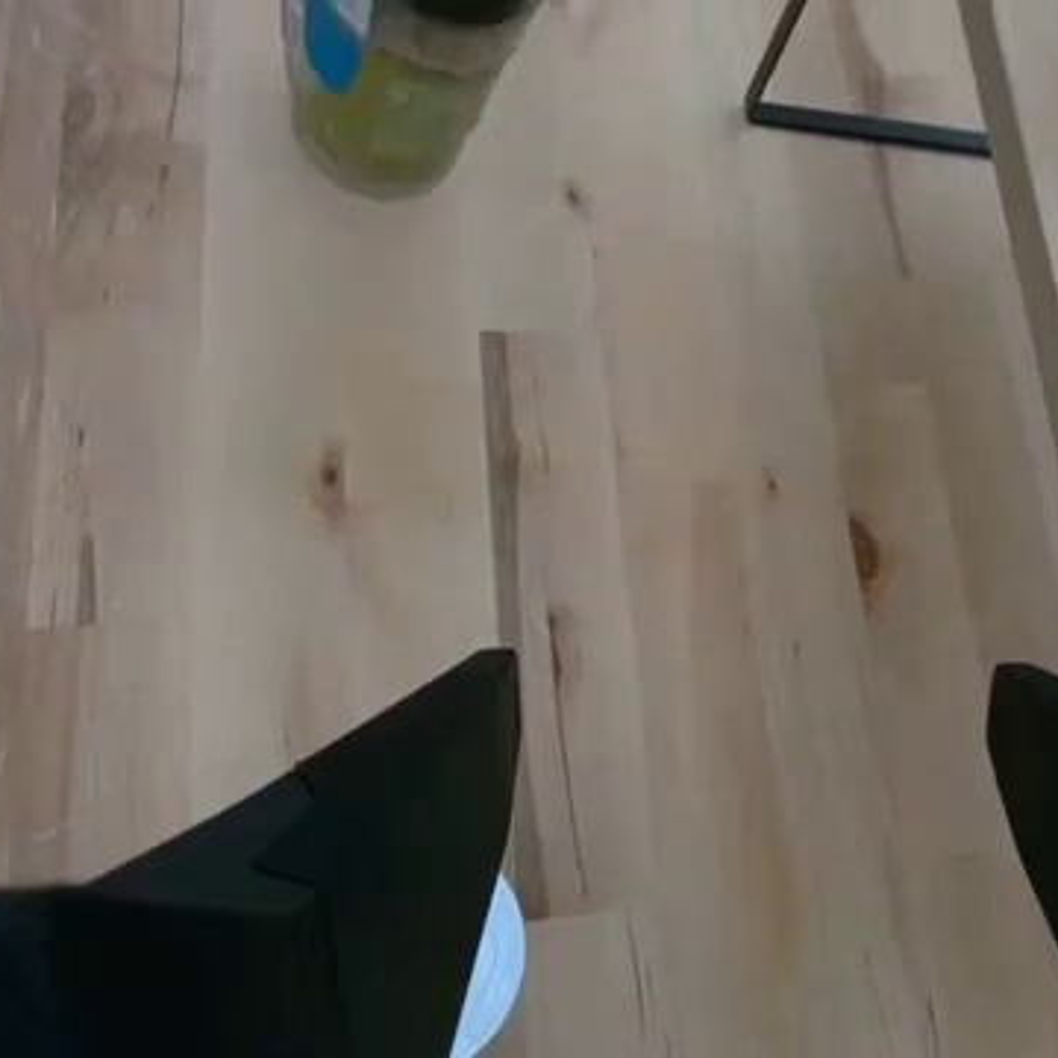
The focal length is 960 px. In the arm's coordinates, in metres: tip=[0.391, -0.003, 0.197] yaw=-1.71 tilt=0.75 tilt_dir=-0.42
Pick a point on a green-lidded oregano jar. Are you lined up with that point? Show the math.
Green-lidded oregano jar: pixel (395, 60)
Spot straight below the gripper: (540, 816)
Gap right in the picture: about -0.062 m
Gap up in the picture: about 0.206 m
Picture right, in the arm's axes = (cos(yaw), sin(yaw)) = (cos(-1.71), sin(-1.71)) = (-0.139, -0.990)
Picture up, in the arm's axes = (-sin(yaw), cos(yaw)) = (0.990, -0.139)
Move = gap right * picture right + gap up * picture up = -0.062 * (-0.139, -0.990) + 0.206 * (0.990, -0.139) = (0.213, 0.033) m
New position = tip + move = (0.391, -0.003) + (0.213, 0.033) = (0.604, 0.030) m
Distance to move = sqrt(0.213^2 + 0.033^2) = 0.216 m
Lined up (within 0.02 m)? 0.216 >= 0.02, so no
